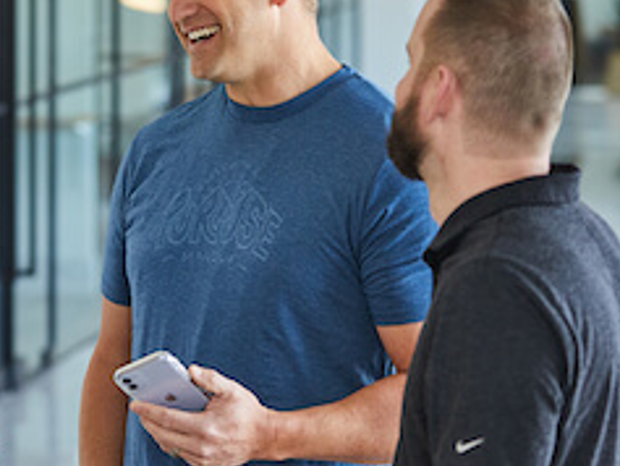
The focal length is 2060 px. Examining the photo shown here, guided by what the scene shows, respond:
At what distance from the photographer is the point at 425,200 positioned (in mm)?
2757

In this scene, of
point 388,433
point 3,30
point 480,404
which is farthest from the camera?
point 3,30

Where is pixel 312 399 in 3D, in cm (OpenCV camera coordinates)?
(0, 22, 278)

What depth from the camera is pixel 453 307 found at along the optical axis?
2.02 meters

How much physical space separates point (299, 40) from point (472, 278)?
91 cm

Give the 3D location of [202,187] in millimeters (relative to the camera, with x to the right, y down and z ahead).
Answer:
(-147, -63, 2829)

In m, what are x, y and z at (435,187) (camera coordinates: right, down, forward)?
(0.13, -0.05, 2.15)

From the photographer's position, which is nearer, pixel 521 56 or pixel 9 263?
pixel 521 56

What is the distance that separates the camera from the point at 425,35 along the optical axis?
2127 millimetres

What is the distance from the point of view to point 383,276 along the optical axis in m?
2.71

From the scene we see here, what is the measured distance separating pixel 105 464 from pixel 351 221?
594 millimetres

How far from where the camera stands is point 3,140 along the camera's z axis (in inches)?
356

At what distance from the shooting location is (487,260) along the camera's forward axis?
79.6 inches

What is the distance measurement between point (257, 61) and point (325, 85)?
102mm

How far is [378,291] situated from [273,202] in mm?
188

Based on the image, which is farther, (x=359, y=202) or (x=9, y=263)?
(x=9, y=263)

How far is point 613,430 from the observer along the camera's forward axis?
6.84 feet

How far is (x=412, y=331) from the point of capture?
106 inches

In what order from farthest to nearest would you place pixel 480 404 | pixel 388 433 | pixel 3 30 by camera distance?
pixel 3 30
pixel 388 433
pixel 480 404

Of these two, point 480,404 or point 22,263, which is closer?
point 480,404

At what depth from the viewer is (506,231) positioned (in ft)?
6.71

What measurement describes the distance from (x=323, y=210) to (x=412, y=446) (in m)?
0.70

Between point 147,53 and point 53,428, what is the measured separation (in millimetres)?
3593
